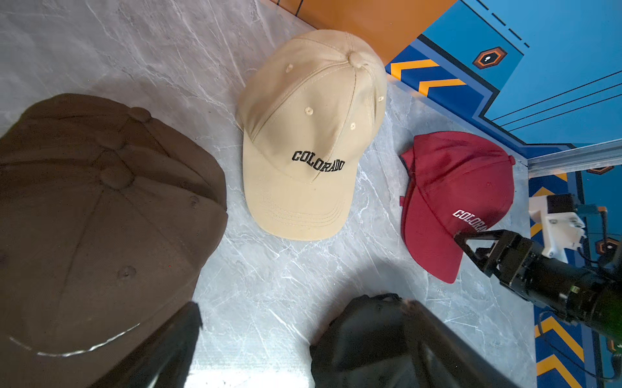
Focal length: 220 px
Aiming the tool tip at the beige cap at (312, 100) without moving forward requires 0.008 metres right and 0.064 metres up.
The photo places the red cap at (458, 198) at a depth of 0.376 metres.
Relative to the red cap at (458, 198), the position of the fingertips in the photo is lower.
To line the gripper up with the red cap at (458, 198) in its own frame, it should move 0.268 metres right and 0.094 metres down.
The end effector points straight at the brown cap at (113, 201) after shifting 0.123 metres left and 0.019 metres up.
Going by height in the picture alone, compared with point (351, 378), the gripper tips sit higher.
